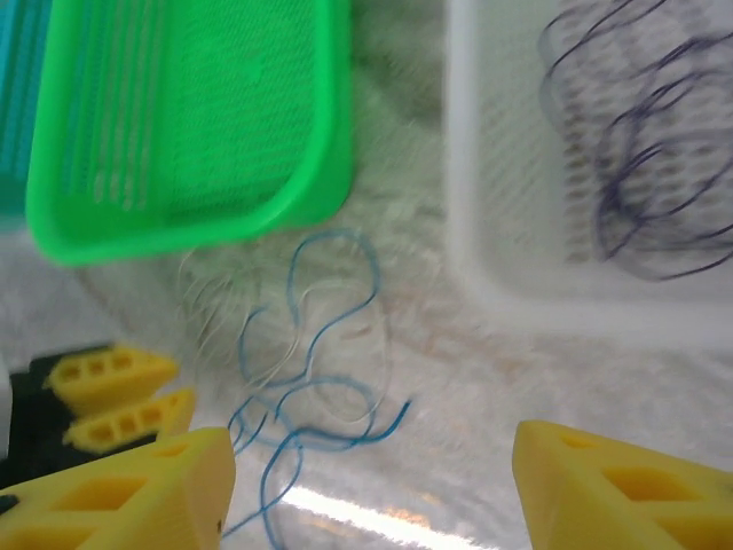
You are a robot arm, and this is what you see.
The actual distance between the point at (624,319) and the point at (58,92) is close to 42.3 cm.
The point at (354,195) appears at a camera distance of 33.4 cm.
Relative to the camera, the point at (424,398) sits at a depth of 28.6 cm.
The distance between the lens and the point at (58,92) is 35.4 cm.
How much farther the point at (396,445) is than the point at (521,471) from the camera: 19.8 cm.
